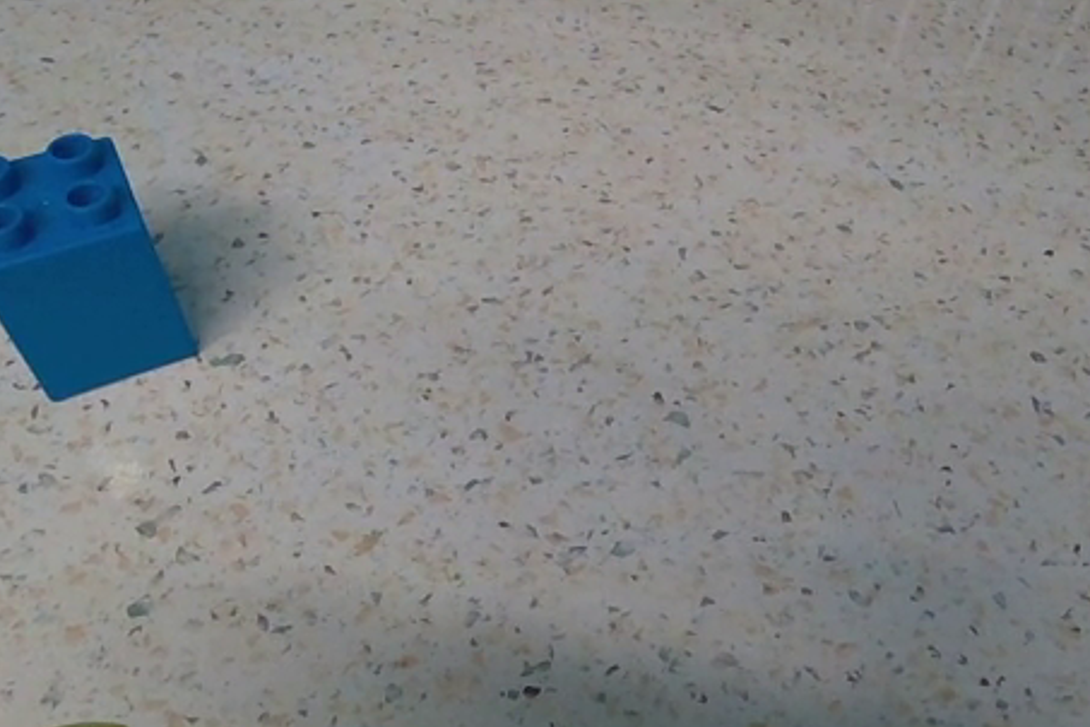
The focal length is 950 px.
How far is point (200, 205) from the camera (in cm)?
24.2
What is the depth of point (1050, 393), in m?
0.218
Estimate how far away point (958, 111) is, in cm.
28.6
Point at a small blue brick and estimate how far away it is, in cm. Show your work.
Location: (66, 266)
Edges: (21, 159), (112, 379)
Size in pixels = √((112 - 21)² + (379 - 159)²) = 238 px
Real size ≈ 4.8 cm
Distance = focal length · real size / size in pixels = 950 · 4.8 / 238 = 19.2 cm
